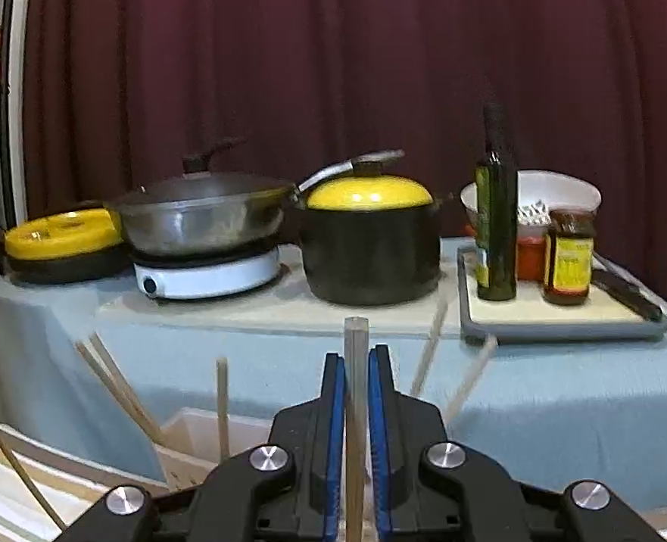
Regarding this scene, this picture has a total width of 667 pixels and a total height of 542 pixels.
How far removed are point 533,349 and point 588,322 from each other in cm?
8.1

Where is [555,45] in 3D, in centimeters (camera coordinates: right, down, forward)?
(45.6, -46.5, 79.8)

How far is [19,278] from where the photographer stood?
76.1 centimetres

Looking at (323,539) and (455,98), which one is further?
(455,98)

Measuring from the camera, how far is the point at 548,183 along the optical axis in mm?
781

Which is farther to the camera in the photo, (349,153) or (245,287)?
(349,153)

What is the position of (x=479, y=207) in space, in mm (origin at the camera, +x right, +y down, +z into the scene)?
(198, -86, 604)

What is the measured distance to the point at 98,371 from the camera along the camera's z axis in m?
0.294

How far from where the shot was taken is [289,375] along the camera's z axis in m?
0.569

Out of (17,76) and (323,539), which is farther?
(17,76)

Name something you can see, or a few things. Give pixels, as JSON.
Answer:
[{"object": "single pale chopstick", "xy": [351, 496]}]

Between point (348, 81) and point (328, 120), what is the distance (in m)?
0.103

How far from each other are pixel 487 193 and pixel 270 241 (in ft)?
1.173

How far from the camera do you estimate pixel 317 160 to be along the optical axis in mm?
1037

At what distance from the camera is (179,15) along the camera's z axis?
978 millimetres

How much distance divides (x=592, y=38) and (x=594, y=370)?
2.317 feet

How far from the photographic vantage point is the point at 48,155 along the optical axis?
1.085 meters

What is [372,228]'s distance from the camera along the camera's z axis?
63.1 centimetres
